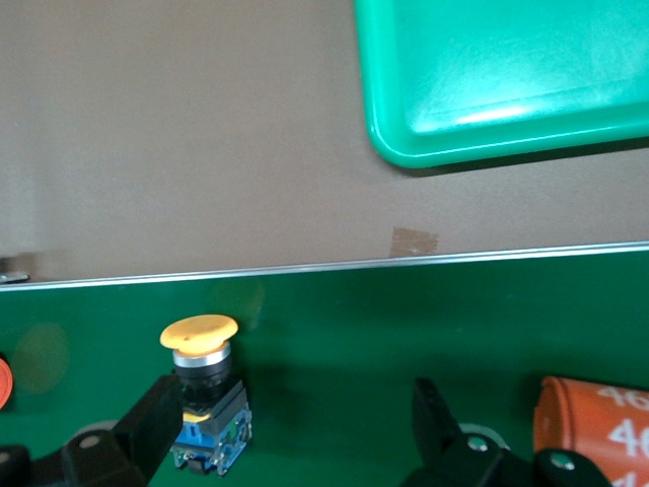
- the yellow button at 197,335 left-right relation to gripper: Left
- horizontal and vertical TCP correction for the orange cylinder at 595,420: Right: 11.2 centimeters / down: 0.4 centimeters
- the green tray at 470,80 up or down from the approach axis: Up
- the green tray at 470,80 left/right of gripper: Right
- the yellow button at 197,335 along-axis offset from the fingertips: 3.5 centimeters
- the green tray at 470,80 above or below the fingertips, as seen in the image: Above
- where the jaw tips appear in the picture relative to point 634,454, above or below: Above
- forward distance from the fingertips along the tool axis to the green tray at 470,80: 9.1 centimeters
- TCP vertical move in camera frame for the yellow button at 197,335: Up
